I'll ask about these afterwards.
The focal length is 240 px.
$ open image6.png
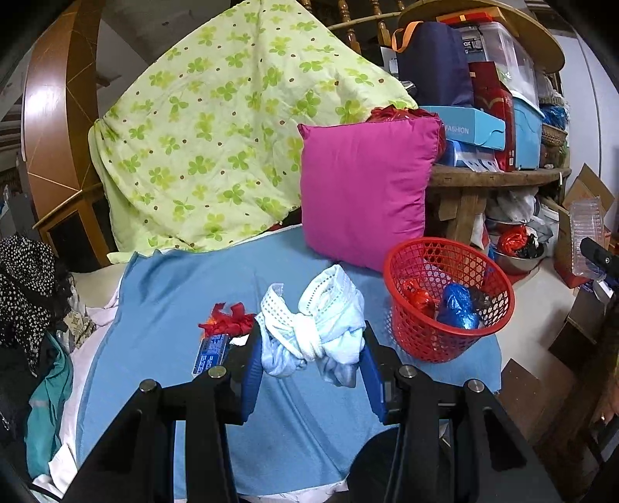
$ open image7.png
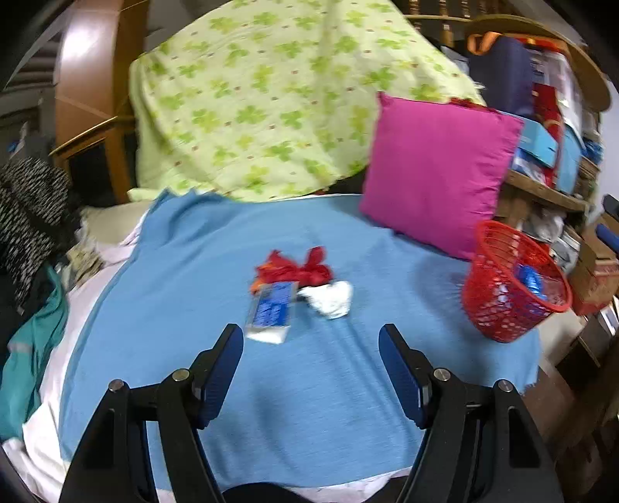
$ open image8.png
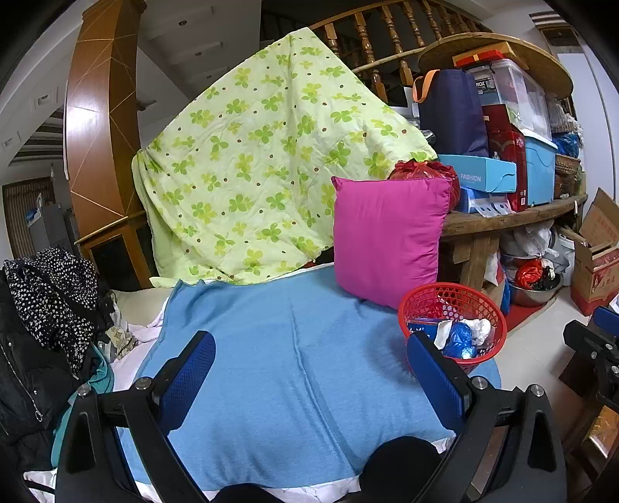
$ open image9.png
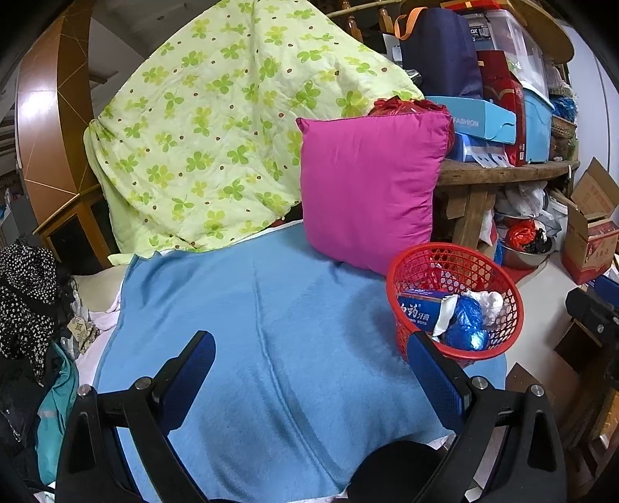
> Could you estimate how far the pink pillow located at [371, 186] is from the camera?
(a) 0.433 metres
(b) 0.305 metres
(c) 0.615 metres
(a) 0.433 metres
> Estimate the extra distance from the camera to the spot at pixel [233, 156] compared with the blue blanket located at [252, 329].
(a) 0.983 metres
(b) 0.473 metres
(b) 0.473 metres
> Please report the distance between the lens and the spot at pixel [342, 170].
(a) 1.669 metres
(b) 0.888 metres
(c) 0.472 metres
(c) 0.472 metres
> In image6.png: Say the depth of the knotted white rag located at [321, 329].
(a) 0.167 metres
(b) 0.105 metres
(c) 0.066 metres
(b) 0.105 metres
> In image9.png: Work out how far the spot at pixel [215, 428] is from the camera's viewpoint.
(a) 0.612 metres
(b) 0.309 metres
(b) 0.309 metres
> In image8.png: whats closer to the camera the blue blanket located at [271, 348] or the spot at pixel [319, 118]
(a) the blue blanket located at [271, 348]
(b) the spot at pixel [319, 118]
(a) the blue blanket located at [271, 348]
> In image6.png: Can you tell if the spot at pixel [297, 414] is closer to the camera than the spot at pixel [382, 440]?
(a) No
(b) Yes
(a) No
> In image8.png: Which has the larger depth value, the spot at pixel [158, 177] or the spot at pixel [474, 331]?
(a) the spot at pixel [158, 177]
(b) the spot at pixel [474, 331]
(a) the spot at pixel [158, 177]
